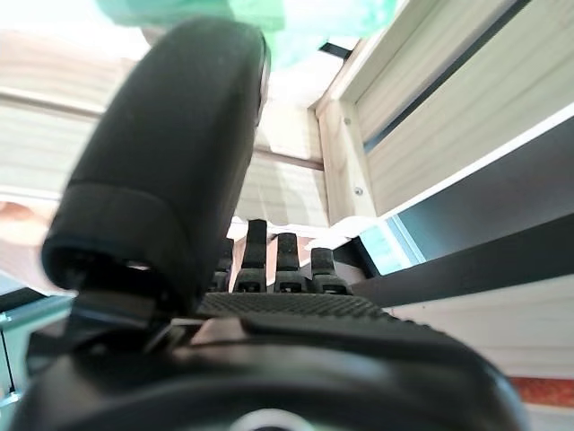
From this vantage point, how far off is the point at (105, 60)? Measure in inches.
Around 9 inches.

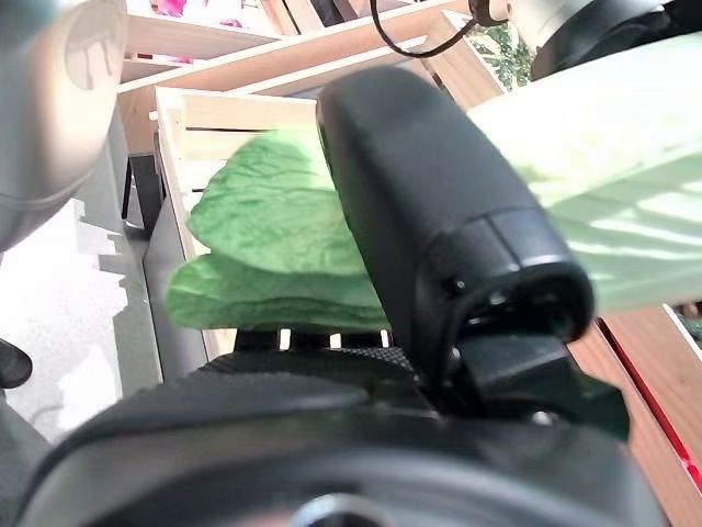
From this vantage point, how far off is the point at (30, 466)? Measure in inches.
Around 20 inches.

